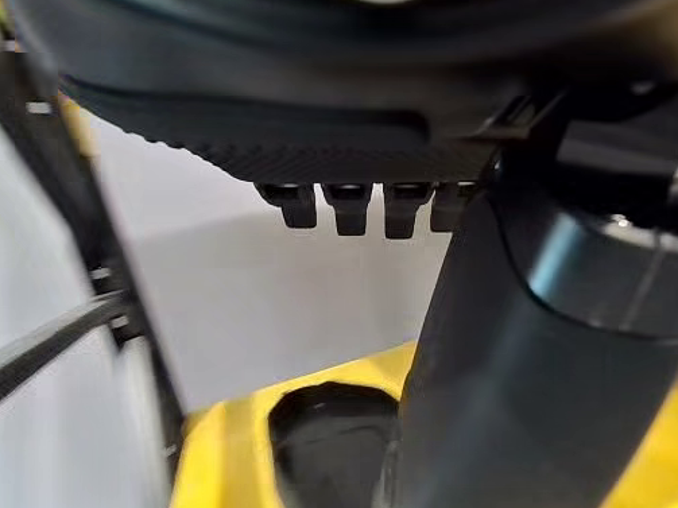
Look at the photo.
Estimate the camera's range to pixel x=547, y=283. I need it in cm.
5.3 cm.
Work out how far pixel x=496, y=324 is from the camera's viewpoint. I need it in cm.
6.0 cm.
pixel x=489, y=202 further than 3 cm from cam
Yes.
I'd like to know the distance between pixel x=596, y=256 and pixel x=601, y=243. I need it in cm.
0.2 cm.
